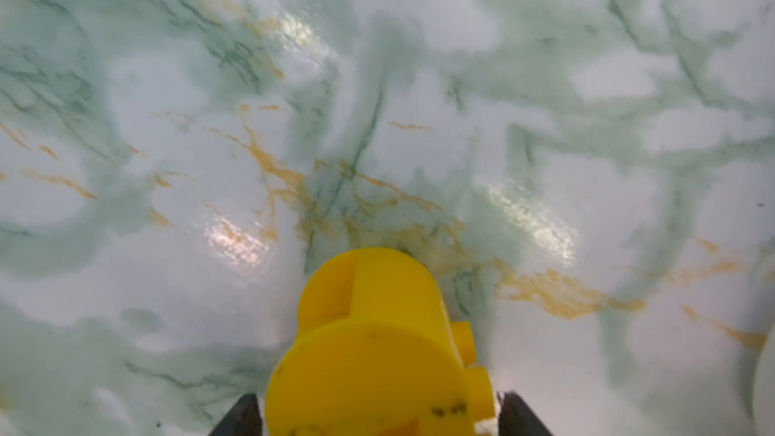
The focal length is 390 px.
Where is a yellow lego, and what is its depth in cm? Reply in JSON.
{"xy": [378, 396], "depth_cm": 7.3}
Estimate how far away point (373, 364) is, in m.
0.071
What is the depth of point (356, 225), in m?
0.098
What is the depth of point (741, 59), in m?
0.089
